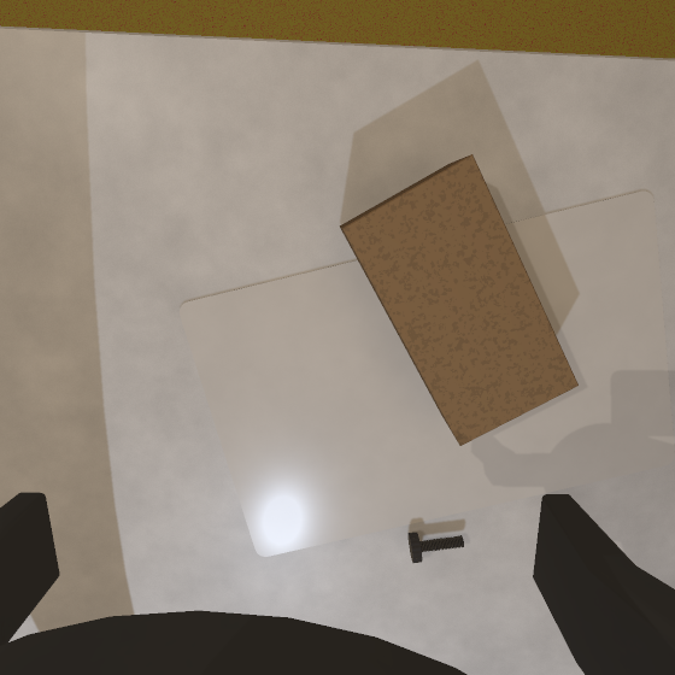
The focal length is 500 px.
Estimate the camera's range to the box @ (461, 300). Answer in millimeters. Roughly is fine. Answer: 328 millimeters
Estimate how far from the lens the point at (549, 346) is. Answer in millimeters. Roughly is fine. Answer: 337 millimeters
Please tell me the depth of the point at (257, 15) as seen from the camera. Answer in millimeters. Roughly is fine. Answer: 1022 millimeters
Which is at a greater distance from the camera, the point at (621, 280) or the point at (369, 604)? Answer: The point at (369, 604)
What depth would a depth sensor at the camera report for the bolt @ (430, 545), in millimeters? Roughly is fine. Answer: 424 millimeters
What depth would a depth sensor at the camera report for the point at (361, 629), in millimeters? Roughly is fine. Answer: 460 millimeters
How far is the point at (471, 485) from me, looking through this camera, in millimeters? Roughly is fine. Answer: 427 millimeters
Check whether the distance from the camera to the point at (281, 447) exceeds 800 millimeters. Answer: No
